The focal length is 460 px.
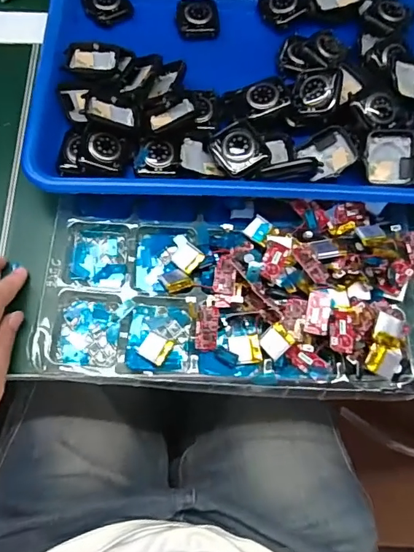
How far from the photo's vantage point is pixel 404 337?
0.324 meters

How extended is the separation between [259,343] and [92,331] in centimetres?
11.6

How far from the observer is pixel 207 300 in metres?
0.322

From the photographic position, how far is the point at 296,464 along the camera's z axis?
1.417ft

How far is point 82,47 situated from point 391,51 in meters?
0.255

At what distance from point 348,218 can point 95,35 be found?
0.261 m

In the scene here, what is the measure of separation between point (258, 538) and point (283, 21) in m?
0.451

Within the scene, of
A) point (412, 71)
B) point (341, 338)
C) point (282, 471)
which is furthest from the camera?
point (282, 471)

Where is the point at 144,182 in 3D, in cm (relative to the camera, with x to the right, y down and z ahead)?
(-4.7, -7.0, 33.8)

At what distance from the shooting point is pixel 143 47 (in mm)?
391

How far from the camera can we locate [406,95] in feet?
1.254

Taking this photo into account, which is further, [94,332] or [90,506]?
[90,506]

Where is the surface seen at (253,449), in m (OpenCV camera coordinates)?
(0.043, 0.162, 0.442)

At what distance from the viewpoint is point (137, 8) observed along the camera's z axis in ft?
1.315

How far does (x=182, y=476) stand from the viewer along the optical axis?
478 mm

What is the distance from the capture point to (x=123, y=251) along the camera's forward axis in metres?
0.339

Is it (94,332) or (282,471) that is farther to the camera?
(282,471)

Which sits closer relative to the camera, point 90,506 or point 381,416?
point 90,506

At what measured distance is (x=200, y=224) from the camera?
13.54 inches

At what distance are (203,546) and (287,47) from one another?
1.371 ft

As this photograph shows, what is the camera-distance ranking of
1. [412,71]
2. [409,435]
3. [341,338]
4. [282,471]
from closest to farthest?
[341,338]
[412,71]
[282,471]
[409,435]

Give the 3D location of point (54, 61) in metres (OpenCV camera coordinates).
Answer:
(-0.120, -0.169, 0.349)

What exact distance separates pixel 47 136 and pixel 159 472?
34.9cm
